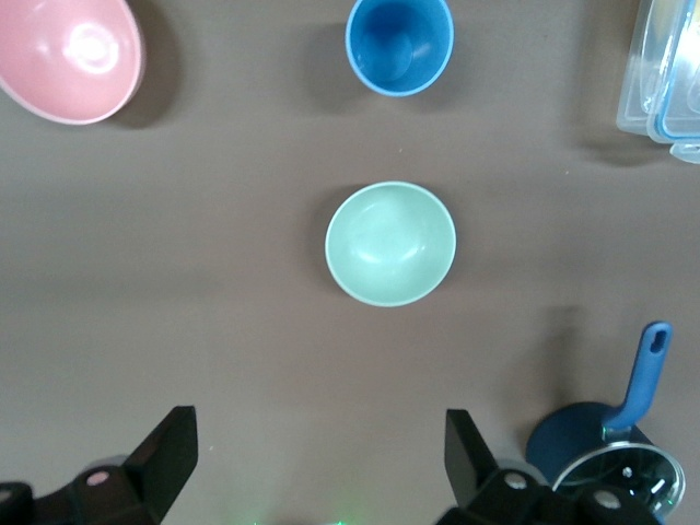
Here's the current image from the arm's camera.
What translation of the gripper, in its own frame, lands the fingertips on the blue cup at [399, 41] in cm? Number only. Count right and down and forward as positive.
Answer: (6.0, -25.0, 28.4)
What translation of the gripper, in its own frame, lands the fingertips on the pink bowl at [71, 54] in cm? Number only. Count right and down and forward as positive.
Answer: (-25.5, -23.2, 26.8)
What translation of the gripper, in its own frame, lands the fingertips on the green bowl at [389, 237] in cm? Number only. Positive means right and down and forward.
Answer: (5.7, -5.2, 33.2)
